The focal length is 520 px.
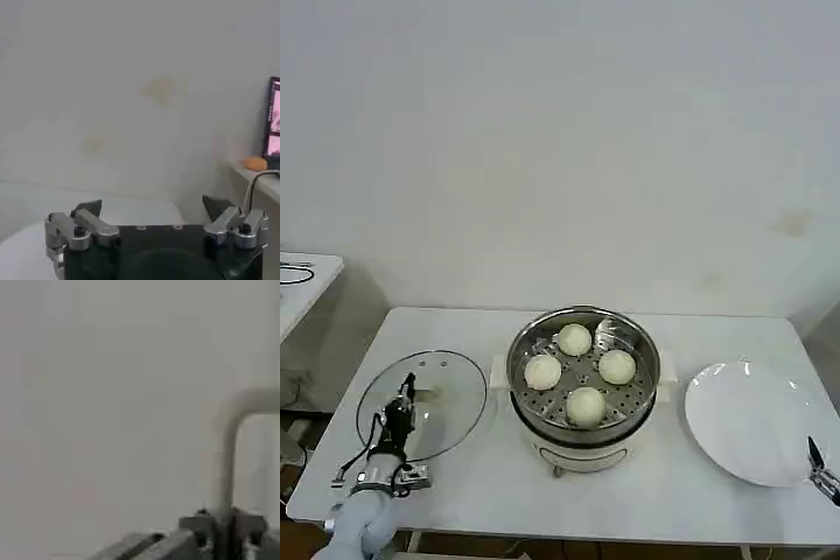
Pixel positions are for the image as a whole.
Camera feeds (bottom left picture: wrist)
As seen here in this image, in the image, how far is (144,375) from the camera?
544mm

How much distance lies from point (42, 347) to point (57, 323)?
0.100 ft

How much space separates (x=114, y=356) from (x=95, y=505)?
16.6 centimetres

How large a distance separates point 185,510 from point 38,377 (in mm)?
212

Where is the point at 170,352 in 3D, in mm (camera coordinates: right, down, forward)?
(32, -70, 534)

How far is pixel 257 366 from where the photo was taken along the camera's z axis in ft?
1.717

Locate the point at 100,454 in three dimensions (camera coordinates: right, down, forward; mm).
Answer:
(-41, 37, 573)

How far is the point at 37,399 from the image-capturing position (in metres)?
0.569

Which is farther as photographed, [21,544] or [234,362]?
[21,544]

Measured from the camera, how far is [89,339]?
0.544 meters

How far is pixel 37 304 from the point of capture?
0.544m

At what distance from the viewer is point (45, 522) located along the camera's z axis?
1.977 feet

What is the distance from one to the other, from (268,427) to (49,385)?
0.233 metres

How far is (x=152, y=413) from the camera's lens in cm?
55.3

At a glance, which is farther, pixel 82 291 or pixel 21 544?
pixel 21 544

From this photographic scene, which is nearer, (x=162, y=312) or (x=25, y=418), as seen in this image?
(x=162, y=312)

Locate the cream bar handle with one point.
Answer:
(228, 459)

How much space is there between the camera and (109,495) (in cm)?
58.3
